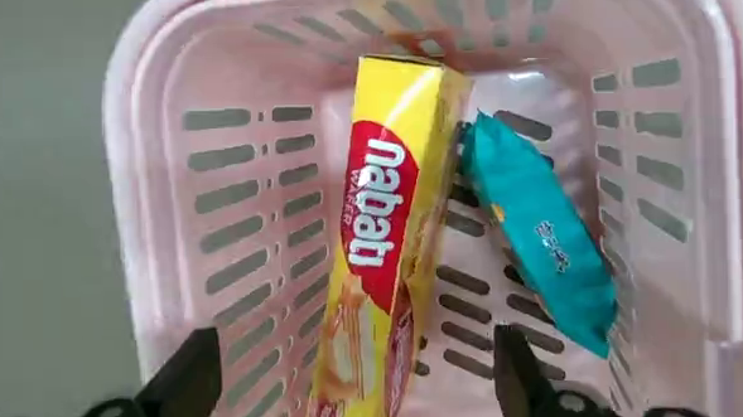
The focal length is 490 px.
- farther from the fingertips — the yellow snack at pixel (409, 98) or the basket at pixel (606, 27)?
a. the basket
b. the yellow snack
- a. the basket
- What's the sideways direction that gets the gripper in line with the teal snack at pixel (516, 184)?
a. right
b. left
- a. right
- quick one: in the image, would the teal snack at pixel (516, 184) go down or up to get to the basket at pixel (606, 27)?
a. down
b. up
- b. up
